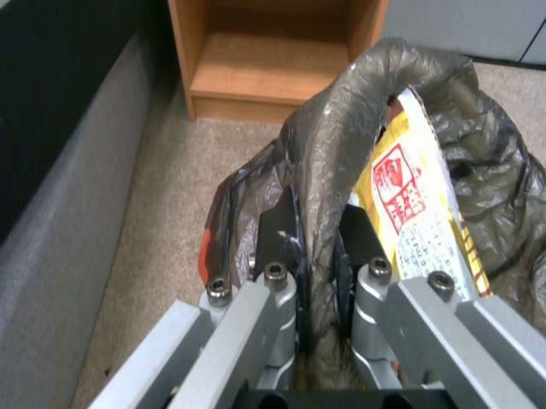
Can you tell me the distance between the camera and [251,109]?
0.644 metres

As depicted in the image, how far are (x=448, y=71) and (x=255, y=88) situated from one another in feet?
1.624

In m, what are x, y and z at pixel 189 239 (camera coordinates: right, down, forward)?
(-0.152, 0.047, 0.511)

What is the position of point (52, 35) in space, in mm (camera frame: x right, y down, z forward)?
(-249, -146, 310)

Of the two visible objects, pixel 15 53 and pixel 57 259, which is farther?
pixel 57 259

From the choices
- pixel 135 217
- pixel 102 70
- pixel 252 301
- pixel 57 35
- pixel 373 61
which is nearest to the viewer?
pixel 252 301

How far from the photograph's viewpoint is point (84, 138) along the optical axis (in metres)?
0.388

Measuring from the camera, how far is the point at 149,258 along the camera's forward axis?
0.489 meters

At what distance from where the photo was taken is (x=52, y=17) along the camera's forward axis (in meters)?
0.306

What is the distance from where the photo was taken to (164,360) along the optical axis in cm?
7.2

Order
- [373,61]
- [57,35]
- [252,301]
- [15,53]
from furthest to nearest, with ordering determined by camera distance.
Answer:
[57,35], [15,53], [373,61], [252,301]

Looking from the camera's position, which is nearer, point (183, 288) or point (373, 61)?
point (373, 61)

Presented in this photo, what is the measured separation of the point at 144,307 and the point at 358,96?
431 millimetres

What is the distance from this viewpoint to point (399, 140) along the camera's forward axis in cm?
15.4

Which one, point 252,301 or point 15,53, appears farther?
point 15,53

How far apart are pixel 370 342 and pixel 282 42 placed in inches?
27.91

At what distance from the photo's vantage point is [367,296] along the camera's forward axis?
0.097 m

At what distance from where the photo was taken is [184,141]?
2.055 feet

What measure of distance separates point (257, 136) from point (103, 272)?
14.64 inches

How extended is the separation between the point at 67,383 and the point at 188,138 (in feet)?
1.335

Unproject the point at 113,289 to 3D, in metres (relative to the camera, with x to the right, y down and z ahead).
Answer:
(-0.264, 0.106, 0.458)

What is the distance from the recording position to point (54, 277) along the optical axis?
0.333 m

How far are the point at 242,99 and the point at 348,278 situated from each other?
0.558 metres
